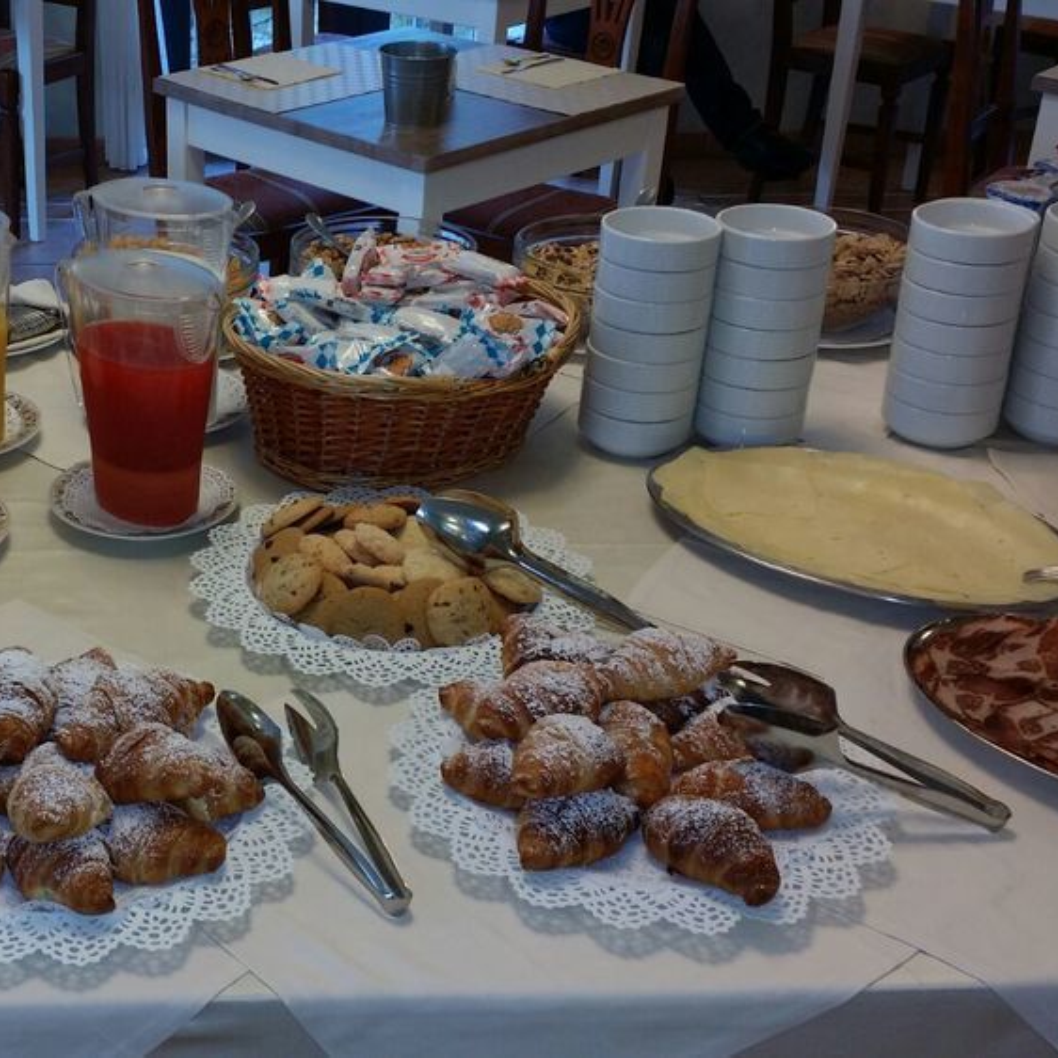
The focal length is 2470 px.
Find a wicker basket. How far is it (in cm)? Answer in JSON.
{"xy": [390, 415], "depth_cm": 224.0}
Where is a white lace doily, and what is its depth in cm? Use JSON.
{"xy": [631, 865], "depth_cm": 179.7}
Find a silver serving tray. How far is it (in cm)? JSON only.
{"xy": [863, 590], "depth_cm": 209.6}
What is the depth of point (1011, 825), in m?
1.84
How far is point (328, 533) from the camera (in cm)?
214.6
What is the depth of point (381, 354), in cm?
226.2
